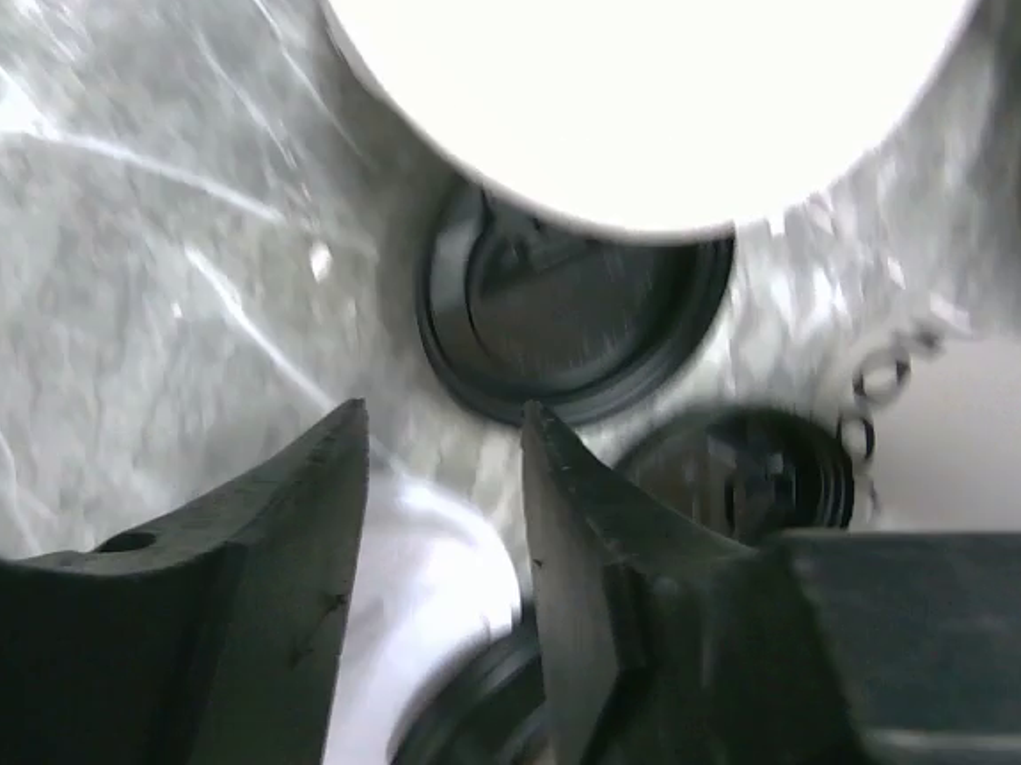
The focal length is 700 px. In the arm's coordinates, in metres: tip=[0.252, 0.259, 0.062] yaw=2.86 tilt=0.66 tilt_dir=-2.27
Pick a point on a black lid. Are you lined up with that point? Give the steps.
Black lid: at (544, 313)
Going straight down, the gripper lands at: (396, 352)
Error right in the picture ~ 0.042 m
Error up in the picture ~ 0.010 m
Picture right, in the arm's axes = (cos(yaw), sin(yaw)) = (cos(2.86), sin(2.86)) = (-0.961, 0.278)
Picture up, in the arm's axes = (-sin(yaw), cos(yaw)) = (-0.278, -0.961)
Move = error right * picture right + error up * picture up = 0.042 * (-0.961, 0.278) + 0.010 * (-0.278, -0.961) = (-0.043, 0.002) m
Goal = tip + move = (0.252, 0.259) + (-0.043, 0.002) = (0.209, 0.261) m
Distance to move = sqrt((-0.043)**2 + 0.002**2) = 0.043 m
Lined up (within 0.02 m)? 0.043 >= 0.02, so no
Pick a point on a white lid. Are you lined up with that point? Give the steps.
White lid: at (645, 73)
Going straight down, the gripper lands at: (396, 352)
Error right in the picture ~ 0.012 m
Error up in the picture ~ 0.066 m
Picture right, in the arm's axes = (cos(yaw), sin(yaw)) = (cos(2.86), sin(2.86)) = (-0.961, 0.278)
Picture up, in the arm's axes = (-sin(yaw), cos(yaw)) = (-0.278, -0.961)
Move = error right * picture right + error up * picture up = 0.012 * (-0.961, 0.278) + 0.066 * (-0.278, -0.961) = (-0.030, -0.060) m
Goal = tip + move = (0.252, 0.259) + (-0.030, -0.060) = (0.222, 0.199) m
Distance to move = sqrt((-0.030)**2 + (-0.060)**2) = 0.067 m
Lined up (within 0.02 m)? 0.067 >= 0.02, so no
